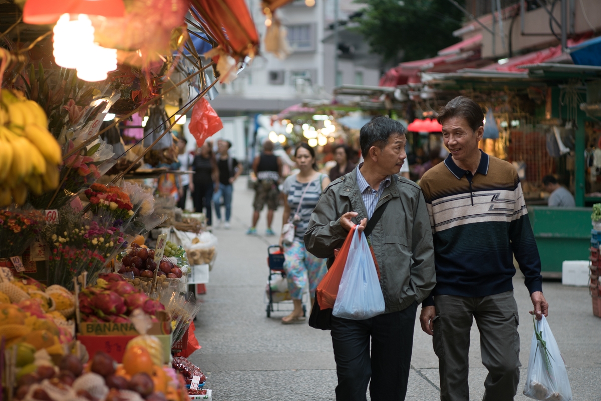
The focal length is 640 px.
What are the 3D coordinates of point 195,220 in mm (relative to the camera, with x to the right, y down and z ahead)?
(-1320, 252, 8023)

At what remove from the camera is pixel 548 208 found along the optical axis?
9469mm

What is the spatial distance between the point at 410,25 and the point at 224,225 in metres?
11.1

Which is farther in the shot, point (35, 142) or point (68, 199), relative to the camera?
point (68, 199)

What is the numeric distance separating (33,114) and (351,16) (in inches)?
1237

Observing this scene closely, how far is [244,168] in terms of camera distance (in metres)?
42.8

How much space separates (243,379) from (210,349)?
0.96m

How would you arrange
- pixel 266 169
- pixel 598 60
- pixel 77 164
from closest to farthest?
pixel 77 164, pixel 598 60, pixel 266 169

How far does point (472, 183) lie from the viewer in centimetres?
357

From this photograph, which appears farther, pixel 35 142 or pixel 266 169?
pixel 266 169

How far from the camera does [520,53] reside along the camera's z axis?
49.8 ft

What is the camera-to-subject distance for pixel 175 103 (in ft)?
23.9

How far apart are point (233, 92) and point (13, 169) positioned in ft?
149

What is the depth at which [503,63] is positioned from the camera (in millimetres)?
13703

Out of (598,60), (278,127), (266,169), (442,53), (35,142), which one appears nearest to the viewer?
(35,142)

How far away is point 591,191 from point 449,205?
9.45m

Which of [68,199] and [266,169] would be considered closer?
[68,199]

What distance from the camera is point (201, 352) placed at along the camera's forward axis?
6.06 meters

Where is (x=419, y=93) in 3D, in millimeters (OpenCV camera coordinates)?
(2496, -2229, 13328)

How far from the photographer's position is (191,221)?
7.89 metres

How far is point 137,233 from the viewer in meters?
3.73

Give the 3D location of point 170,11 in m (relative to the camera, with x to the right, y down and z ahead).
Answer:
(-0.45, -0.65, 2.20)

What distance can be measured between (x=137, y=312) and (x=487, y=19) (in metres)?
16.4
